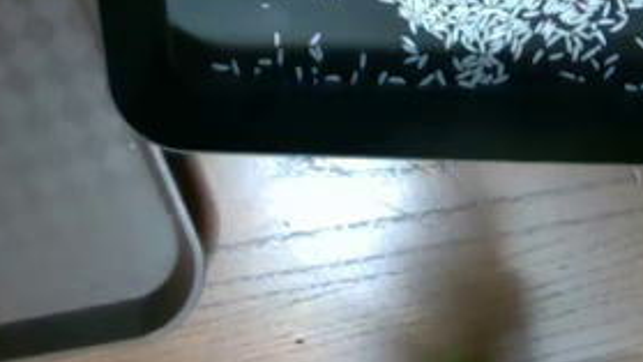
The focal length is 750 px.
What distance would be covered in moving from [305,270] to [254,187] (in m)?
0.05

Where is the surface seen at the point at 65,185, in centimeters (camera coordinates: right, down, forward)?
(-10.9, 0.1, 32.3)

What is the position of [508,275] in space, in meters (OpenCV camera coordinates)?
(0.080, 0.040, 0.324)

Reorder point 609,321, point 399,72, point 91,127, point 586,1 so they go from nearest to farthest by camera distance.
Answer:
point 586,1
point 399,72
point 91,127
point 609,321

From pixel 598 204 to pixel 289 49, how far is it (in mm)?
139

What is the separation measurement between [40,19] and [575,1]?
0.20 meters

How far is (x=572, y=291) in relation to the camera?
326 millimetres

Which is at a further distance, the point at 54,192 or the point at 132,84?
the point at 54,192

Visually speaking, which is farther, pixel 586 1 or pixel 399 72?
pixel 399 72

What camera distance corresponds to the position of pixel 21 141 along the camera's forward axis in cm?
31.5

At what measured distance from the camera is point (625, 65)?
0.888ft

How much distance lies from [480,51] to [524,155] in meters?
0.04

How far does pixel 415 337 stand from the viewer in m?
0.35

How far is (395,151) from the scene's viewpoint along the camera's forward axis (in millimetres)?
270

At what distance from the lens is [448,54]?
0.28 m

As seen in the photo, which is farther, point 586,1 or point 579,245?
point 579,245

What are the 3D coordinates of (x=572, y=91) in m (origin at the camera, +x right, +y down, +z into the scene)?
(0.095, -0.034, 0.278)

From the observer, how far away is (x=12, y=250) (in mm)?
343

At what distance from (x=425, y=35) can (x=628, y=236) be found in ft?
0.40

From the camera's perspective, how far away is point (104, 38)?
0.26 m

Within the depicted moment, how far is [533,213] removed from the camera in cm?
30.8

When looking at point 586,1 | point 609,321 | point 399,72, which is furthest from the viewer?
point 609,321
